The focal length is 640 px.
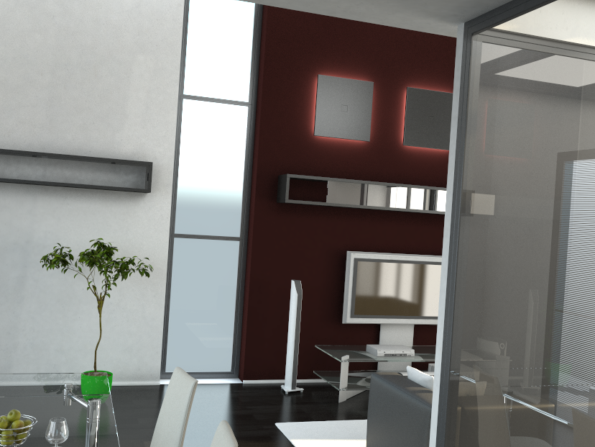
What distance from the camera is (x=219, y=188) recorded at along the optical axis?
699 centimetres

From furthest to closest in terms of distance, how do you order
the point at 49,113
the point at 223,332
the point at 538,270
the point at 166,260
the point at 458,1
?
the point at 223,332 > the point at 166,260 > the point at 49,113 > the point at 458,1 > the point at 538,270

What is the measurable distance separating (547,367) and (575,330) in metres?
0.18

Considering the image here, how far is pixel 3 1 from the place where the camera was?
6027 mm

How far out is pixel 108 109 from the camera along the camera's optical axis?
6.38 metres

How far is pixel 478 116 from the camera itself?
262cm

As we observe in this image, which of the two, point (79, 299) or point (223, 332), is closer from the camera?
point (79, 299)

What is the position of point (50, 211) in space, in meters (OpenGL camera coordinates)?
(-2.44, 0.11, -6.22)

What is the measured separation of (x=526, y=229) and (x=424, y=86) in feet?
18.2

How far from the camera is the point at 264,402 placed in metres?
6.25

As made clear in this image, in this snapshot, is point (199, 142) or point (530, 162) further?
point (199, 142)

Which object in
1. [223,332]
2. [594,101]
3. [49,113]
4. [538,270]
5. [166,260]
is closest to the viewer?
[594,101]

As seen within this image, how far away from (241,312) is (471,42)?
4932 millimetres

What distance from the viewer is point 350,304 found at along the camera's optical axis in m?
7.10

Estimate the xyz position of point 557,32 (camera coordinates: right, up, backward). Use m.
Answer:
(0.89, 0.65, -2.21)

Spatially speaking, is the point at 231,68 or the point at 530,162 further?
the point at 231,68

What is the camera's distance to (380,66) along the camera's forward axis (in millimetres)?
7352

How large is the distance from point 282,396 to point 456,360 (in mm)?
4128

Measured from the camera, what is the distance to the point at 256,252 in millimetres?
6927

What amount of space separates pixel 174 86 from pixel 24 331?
2.88 meters

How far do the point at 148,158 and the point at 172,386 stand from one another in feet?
11.7

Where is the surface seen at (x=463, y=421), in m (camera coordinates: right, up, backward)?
(0.67, -0.80, -2.59)

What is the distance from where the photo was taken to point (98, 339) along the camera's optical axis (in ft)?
21.0
